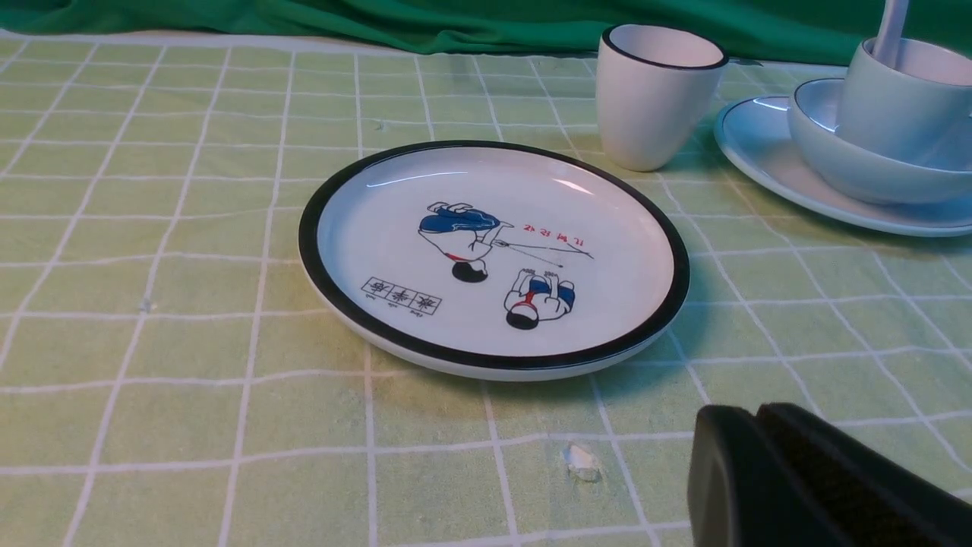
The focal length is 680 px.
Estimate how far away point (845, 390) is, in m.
0.308
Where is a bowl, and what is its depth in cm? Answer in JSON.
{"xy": [882, 181], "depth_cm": 39.9}
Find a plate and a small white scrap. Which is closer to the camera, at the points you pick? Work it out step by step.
Plate: pixel (494, 259), depth ≈ 34.7 cm
Small white scrap: pixel (582, 460), depth ≈ 26.2 cm
Depths: 26.2 < 34.7
Closer to the camera: small white scrap
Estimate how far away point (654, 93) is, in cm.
39.9
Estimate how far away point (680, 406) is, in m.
0.289
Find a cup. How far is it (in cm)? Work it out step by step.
Location: (642, 128)
Edge pixels: (596, 92), (708, 106)
Span in the image = √((708 − 596)² + (106 − 92)²) = 113 px
True span ≈ 6.7 cm
Distance from the camera = focal length × true span / span in the image = 680 × 6.7 / 113 = 40.3 cm
